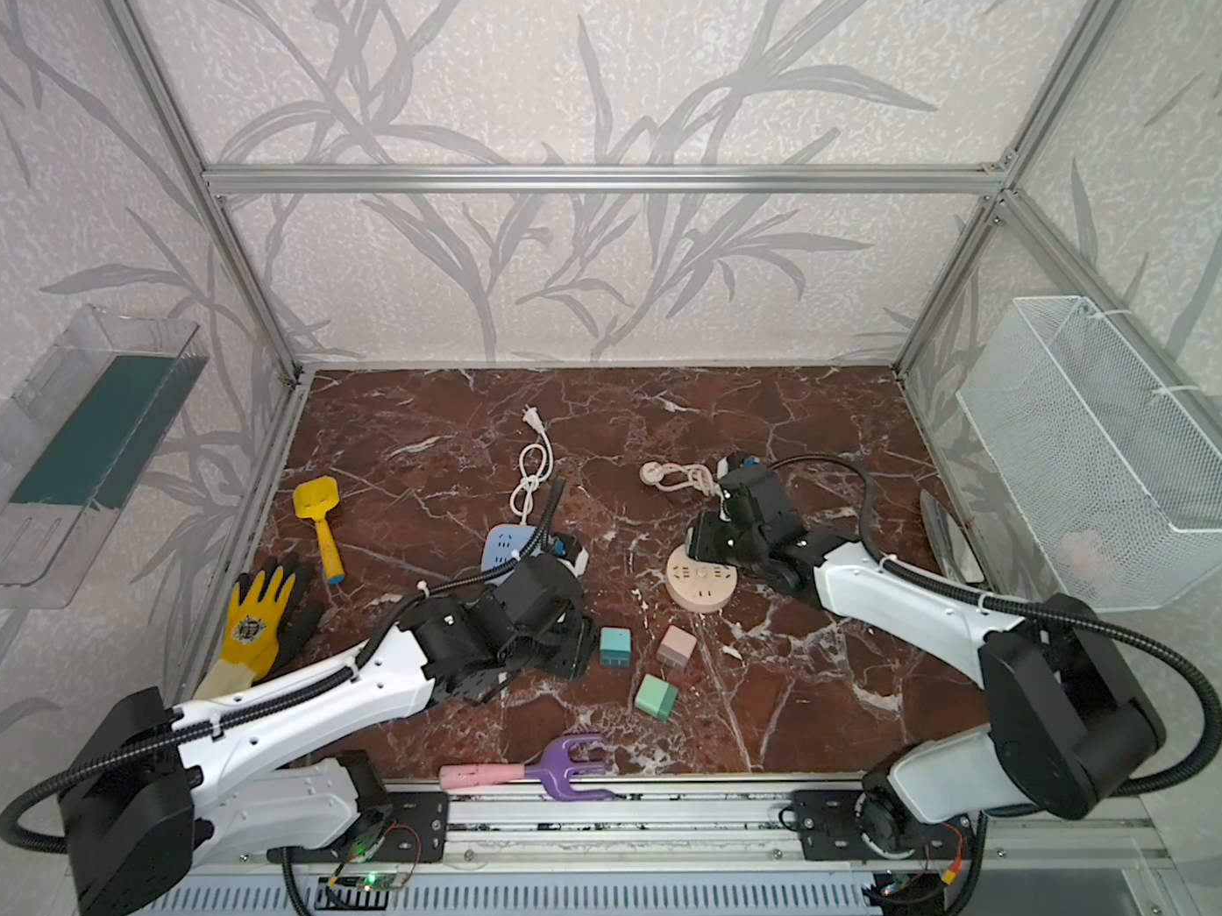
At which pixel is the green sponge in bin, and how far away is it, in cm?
(103, 450), 64.1 cm
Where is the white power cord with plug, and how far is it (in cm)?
(536, 461), 109.7 cm
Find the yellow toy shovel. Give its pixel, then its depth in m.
(312, 500), 1.026 m
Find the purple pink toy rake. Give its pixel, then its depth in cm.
(557, 767), 78.6 cm
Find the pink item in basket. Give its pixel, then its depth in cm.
(1082, 551), 76.1 cm
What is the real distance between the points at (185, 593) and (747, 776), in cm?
82.3
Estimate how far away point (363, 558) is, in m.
0.982
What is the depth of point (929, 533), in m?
1.000
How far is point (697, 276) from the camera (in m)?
1.136
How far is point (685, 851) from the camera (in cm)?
74.4
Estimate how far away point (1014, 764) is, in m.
0.468
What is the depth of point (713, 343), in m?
1.258
